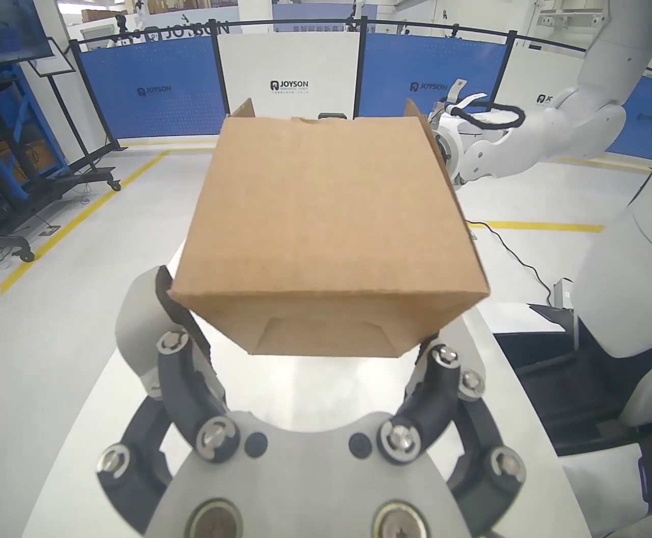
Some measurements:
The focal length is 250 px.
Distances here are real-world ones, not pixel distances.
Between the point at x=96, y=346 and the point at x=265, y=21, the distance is 3.13 m.
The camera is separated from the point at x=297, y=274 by 0.06 m.
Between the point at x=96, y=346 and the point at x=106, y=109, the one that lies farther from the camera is the point at x=106, y=109.
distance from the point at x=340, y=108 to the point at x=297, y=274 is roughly 3.28 m
